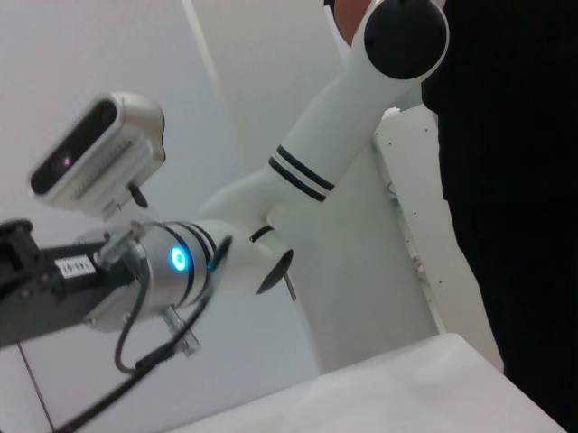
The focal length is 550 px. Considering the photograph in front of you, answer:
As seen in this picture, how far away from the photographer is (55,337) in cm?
77.6

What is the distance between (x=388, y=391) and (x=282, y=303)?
0.201 meters

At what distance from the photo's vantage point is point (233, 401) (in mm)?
769

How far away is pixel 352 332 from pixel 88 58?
1273 mm

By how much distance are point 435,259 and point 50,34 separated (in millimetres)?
1290

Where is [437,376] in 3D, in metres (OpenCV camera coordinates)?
(0.172, 0.176, 0.618)

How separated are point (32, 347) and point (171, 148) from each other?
1.122 feet

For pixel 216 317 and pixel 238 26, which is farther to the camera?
pixel 238 26

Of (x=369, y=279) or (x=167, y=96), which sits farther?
(x=369, y=279)

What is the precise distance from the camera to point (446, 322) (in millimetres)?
1709

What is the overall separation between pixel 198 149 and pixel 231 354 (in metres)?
0.288

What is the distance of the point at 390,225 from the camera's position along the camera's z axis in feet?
5.744

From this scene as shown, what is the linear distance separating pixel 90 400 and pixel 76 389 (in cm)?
2.6

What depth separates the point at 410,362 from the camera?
684 mm

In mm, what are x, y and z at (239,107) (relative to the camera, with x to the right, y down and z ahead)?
(-141, -364, 1793)

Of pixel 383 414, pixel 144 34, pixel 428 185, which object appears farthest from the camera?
pixel 428 185

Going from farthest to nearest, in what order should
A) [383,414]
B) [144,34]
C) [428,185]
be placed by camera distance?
[428,185]
[144,34]
[383,414]

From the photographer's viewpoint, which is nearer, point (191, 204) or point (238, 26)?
point (191, 204)

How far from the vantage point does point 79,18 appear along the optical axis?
71.8 centimetres

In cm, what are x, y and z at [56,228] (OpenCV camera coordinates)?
(-30.8, 1.3, 75.4)

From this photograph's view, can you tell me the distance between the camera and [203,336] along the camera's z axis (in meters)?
0.770

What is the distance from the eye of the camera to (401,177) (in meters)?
1.694

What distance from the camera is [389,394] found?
61.6 cm
